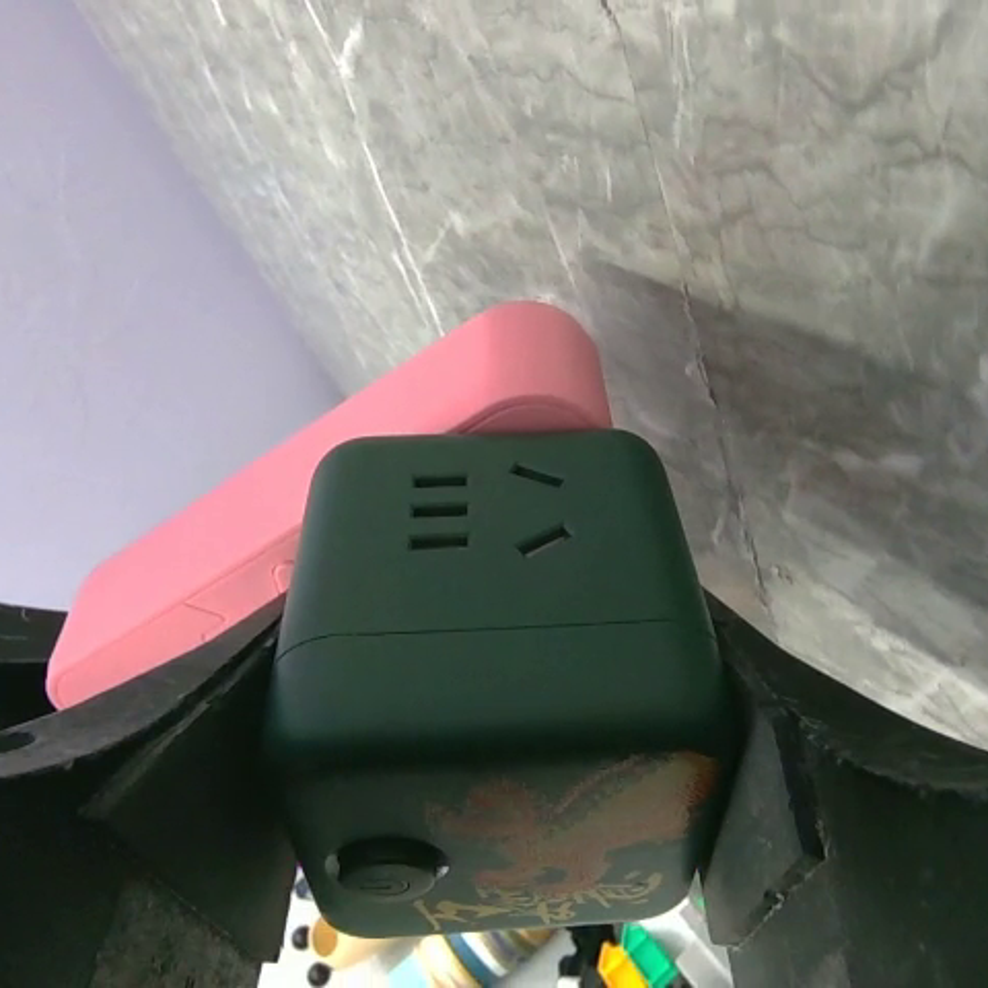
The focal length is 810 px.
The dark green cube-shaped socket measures 5.4 centimetres across.
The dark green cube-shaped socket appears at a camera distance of 9.3 centimetres.
